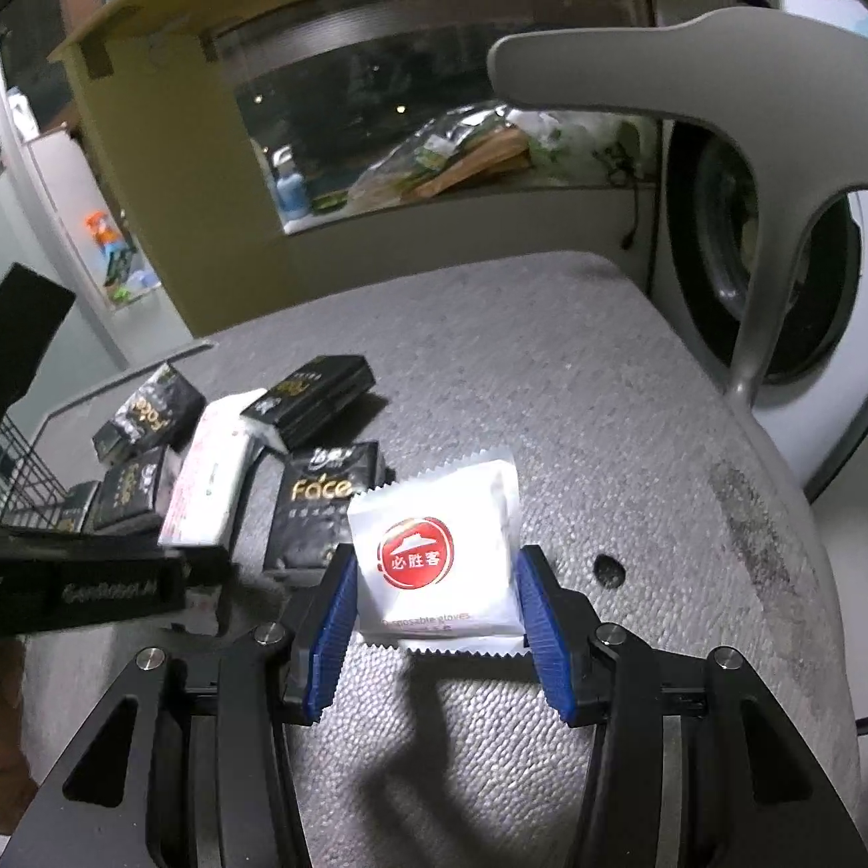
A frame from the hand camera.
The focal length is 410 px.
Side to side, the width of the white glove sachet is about 4.4 cm.
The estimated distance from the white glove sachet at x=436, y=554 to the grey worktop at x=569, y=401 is 11.4 cm.
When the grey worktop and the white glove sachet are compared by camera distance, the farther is the grey worktop.
